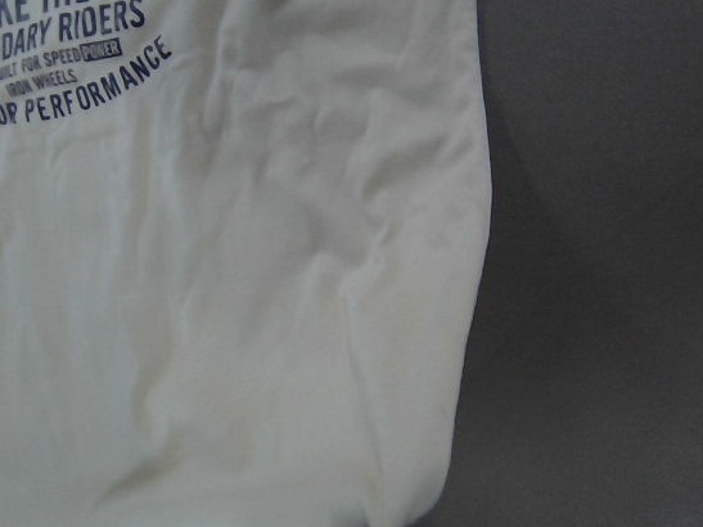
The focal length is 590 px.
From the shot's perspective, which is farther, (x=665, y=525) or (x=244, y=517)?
(x=244, y=517)

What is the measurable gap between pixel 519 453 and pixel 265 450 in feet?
0.336

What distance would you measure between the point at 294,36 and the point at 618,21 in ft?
0.381

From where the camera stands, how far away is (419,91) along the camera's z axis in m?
0.222

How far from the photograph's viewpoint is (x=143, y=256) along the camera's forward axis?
0.834 ft

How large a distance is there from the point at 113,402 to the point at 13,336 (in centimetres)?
6.1

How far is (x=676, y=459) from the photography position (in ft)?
0.721

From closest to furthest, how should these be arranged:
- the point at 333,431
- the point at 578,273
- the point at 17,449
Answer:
1. the point at 578,273
2. the point at 333,431
3. the point at 17,449

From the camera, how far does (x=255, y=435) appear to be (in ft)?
0.824

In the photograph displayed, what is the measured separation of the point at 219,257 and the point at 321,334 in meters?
0.054

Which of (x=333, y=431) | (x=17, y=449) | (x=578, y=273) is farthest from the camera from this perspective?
(x=17, y=449)

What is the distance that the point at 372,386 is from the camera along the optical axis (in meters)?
0.228

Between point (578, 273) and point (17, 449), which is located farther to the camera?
point (17, 449)

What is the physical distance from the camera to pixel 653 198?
0.211 m

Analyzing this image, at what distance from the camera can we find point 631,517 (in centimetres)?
22.6

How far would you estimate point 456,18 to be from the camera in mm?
216

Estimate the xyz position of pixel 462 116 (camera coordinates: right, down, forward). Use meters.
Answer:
(0.041, -0.054, 0.219)

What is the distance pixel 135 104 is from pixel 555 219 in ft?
0.575

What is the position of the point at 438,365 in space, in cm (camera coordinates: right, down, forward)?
(3.3, 3.8, 22.5)

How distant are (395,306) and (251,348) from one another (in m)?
0.064

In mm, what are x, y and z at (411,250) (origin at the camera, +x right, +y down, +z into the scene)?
(23, -5, 229)

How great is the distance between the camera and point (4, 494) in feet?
0.942

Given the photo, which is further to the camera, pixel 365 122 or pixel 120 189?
pixel 120 189
